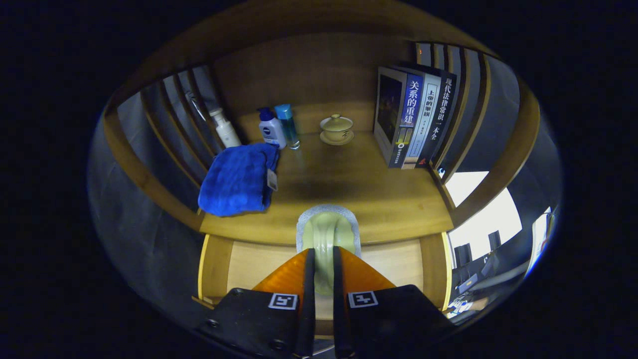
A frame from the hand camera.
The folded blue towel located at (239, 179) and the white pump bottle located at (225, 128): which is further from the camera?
white pump bottle
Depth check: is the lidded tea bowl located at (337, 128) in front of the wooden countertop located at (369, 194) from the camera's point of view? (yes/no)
No
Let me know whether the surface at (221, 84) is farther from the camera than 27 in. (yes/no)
No
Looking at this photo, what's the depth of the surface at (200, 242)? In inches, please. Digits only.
12.0
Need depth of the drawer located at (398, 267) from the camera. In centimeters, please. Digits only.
31.9
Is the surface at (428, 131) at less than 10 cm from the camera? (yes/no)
No
